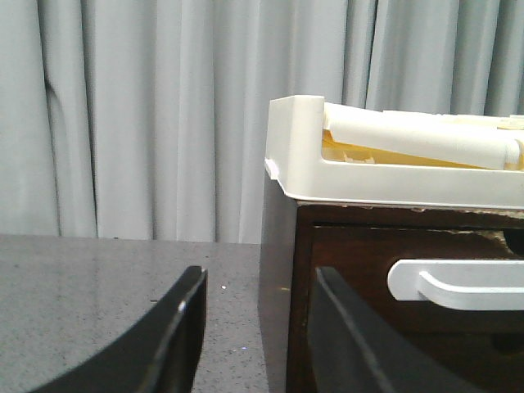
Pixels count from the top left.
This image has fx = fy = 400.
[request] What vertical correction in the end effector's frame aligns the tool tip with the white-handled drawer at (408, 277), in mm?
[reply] down: 93 mm
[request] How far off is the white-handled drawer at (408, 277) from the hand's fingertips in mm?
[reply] approximately 203 mm
